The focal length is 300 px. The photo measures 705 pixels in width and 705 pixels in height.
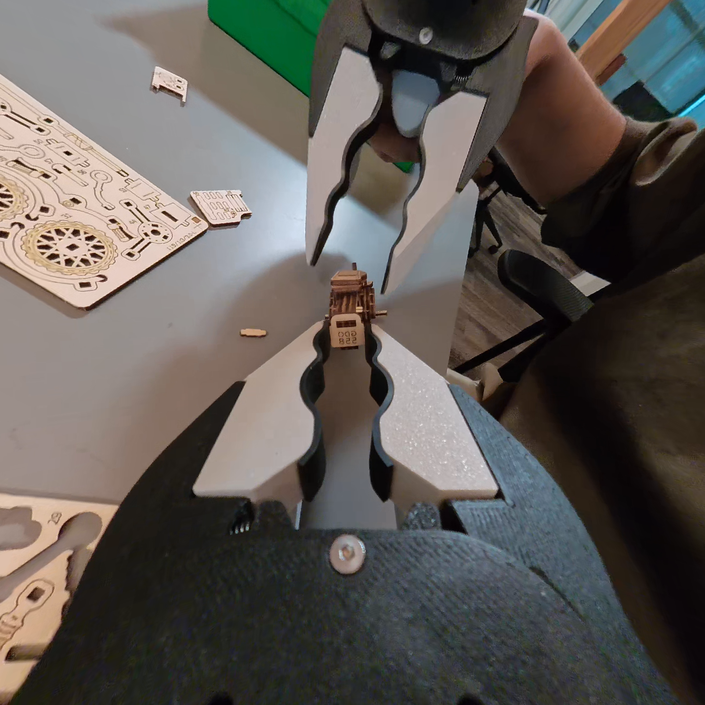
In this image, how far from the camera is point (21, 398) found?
11.3 centimetres

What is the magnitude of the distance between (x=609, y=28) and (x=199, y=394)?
115.13 inches

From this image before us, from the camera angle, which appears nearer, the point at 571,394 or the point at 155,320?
the point at 155,320

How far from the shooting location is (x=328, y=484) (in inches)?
6.21

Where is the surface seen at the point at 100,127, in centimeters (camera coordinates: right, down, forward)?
(-15.8, -14.1, 18.6)

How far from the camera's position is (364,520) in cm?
15.9

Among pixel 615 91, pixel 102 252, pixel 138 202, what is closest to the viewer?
pixel 102 252

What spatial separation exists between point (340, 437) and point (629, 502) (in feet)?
0.621

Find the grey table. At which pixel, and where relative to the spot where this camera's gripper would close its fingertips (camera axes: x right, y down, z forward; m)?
(152, 381), offset (-0.093, 0.028, -0.015)

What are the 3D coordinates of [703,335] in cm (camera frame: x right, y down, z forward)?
(22.8, -1.1, 19.2)

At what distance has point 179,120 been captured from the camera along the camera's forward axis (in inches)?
8.77

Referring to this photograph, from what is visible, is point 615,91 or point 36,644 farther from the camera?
point 615,91

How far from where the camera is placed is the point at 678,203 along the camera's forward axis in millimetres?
235

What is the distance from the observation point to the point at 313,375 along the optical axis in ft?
0.331

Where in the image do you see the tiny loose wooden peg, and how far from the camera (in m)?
[253, 333], 0.172 m

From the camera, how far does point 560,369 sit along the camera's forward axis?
0.280 m

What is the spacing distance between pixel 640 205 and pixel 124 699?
38.4cm

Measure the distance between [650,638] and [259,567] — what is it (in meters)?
0.233

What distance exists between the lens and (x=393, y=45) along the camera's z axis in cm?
13.8
